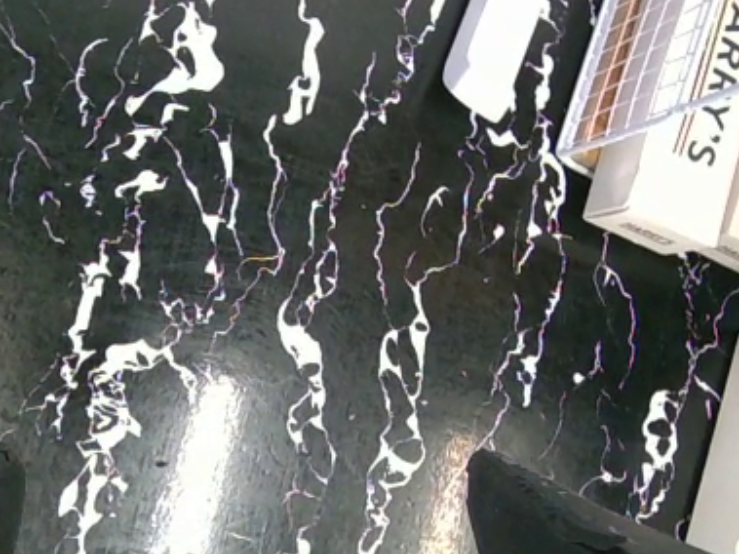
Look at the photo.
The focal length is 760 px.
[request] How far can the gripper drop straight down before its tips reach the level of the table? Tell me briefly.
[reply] The tips are 20.0 cm up.
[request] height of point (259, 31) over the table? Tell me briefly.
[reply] It's 0.0 cm up.
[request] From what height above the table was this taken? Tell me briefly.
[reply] The camera is at 34.3 cm.
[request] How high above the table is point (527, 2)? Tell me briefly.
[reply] It's 2.2 cm up.
